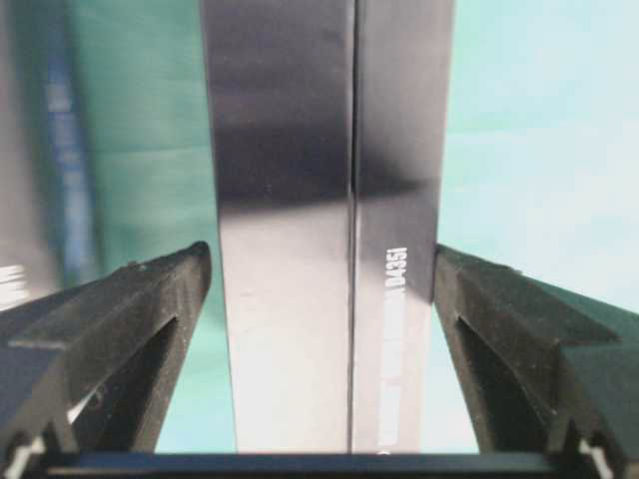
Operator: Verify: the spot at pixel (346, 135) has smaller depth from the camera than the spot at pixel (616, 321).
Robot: no
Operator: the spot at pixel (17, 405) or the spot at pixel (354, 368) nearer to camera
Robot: Closer: the spot at pixel (17, 405)
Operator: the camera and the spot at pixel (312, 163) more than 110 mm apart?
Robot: yes
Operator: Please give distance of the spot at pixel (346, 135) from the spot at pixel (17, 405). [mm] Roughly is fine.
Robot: approx 83 mm
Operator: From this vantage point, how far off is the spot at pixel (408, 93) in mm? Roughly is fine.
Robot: The camera is 135 mm from the spot at pixel (408, 93).
